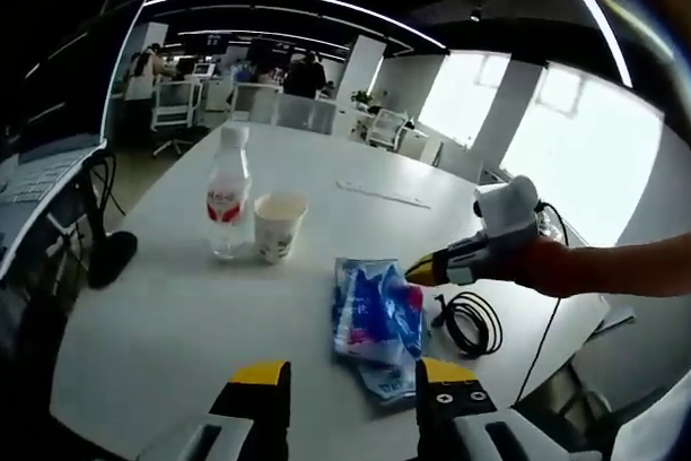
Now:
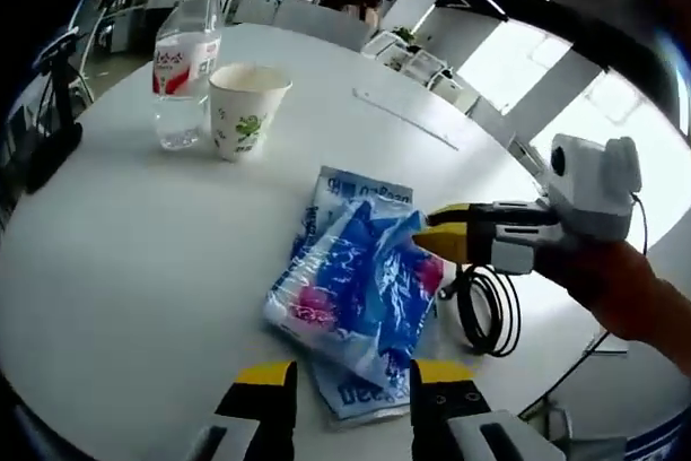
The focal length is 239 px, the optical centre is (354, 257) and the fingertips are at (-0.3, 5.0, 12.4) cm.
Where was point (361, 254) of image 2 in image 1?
[370, 301]
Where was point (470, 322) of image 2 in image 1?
[459, 336]
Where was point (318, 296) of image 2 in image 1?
[358, 332]
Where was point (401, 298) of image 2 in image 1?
[402, 319]
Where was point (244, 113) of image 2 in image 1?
[283, 233]
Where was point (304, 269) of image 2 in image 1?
[344, 322]
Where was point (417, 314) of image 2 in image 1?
[415, 325]
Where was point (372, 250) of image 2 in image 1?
[376, 297]
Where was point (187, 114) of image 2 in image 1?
[237, 233]
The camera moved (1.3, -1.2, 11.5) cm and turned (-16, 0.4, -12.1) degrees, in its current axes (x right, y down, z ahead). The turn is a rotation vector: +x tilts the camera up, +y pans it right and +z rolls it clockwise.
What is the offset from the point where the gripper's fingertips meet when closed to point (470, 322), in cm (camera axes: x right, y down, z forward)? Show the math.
Match in image 1: (459, 336)
Lens distortion: too large to triangulate
Depth by eye: about 21.7 cm
Right of the camera: about 11.8 cm
Down from the camera: about 6.6 cm
From the fingertips = (right, down, depth) - fingertips = (11.8, 6.6, 21.7) - (-0.3, 5.0, 12.4) = (12.1, 1.6, 9.3) cm
Is that point where the fingertips would close? no
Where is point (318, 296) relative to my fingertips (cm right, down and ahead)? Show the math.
Match in image 1: (358, 332)
Lens distortion: too large to triangulate
Depth by eye: about 15.1 cm
Right of the camera = (x - centre x) * depth / focal length = (318 - 354) * 15.1 / 239 = -2.3 cm
Down from the camera = (y - centre y) * depth / focal length = (296 - 257) * 15.1 / 239 = 2.5 cm
From the fingertips = (right, down, depth) - fingertips = (-2.3, 2.5, 15.1) - (-0.3, 5.0, 12.4) = (-2.0, -2.5, 2.7) cm
Is that point where the fingertips would close? no
